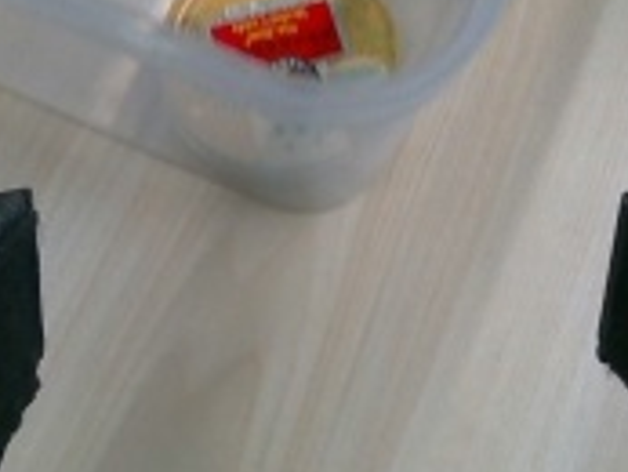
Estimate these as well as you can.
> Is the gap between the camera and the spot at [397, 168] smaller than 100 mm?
no
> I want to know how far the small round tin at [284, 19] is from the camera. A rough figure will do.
231 mm
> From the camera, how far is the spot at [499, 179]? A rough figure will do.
253 mm
